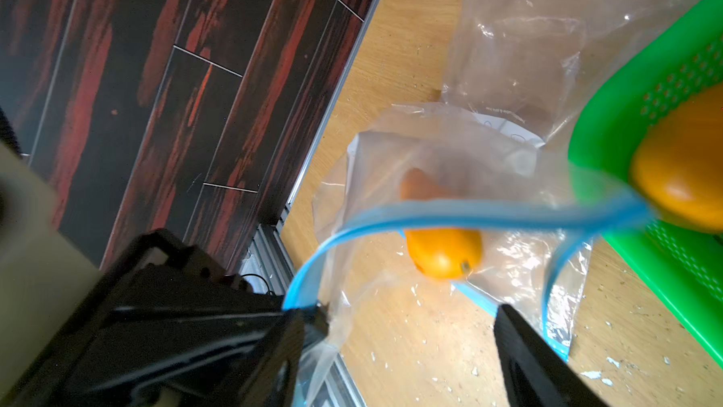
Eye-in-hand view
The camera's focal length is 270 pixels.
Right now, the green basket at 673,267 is 0.167 meters from the gripper tips.
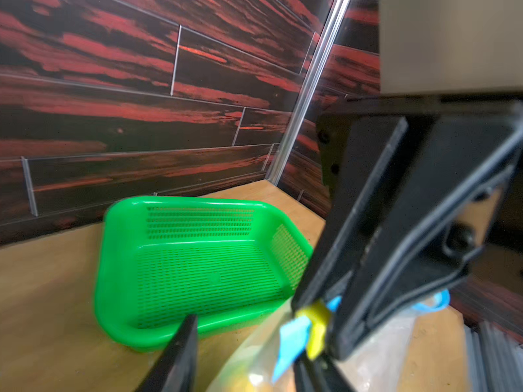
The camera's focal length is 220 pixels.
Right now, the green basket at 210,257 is 0.385 meters from the gripper tips.
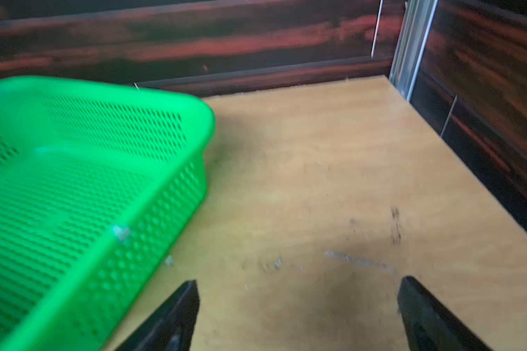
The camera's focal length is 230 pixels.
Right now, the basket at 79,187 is 0.344 meters from the gripper tips.
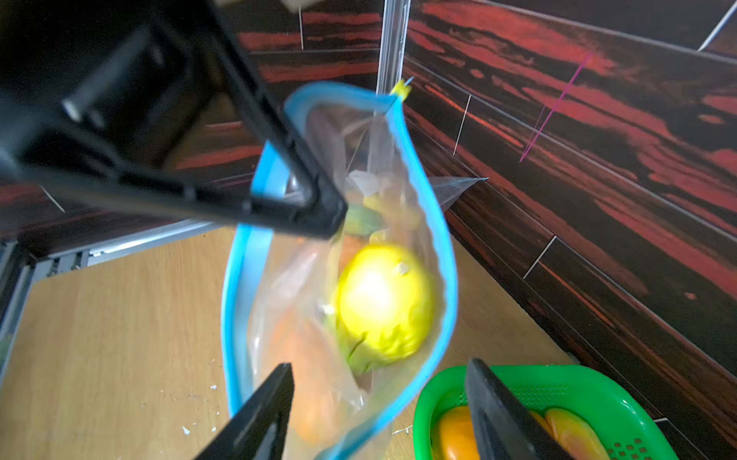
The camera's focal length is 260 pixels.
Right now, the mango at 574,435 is 0.353 meters from the gripper tips.
